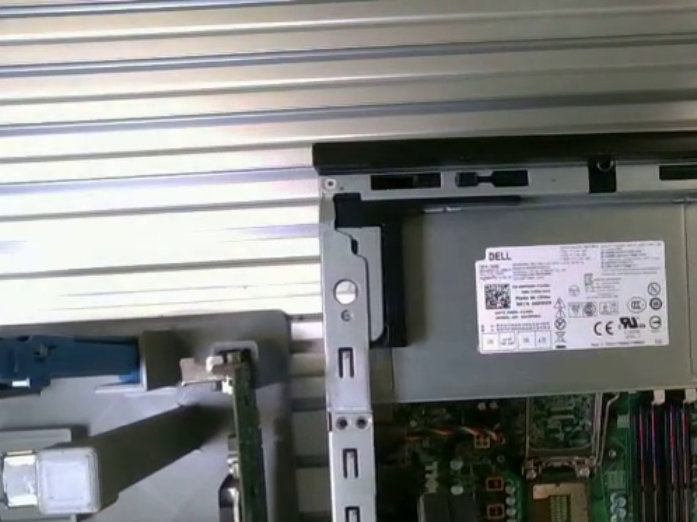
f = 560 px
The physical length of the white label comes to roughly 3.0 inches.
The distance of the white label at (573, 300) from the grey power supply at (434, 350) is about 2.3 inches.
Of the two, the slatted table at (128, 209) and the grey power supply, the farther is the slatted table.
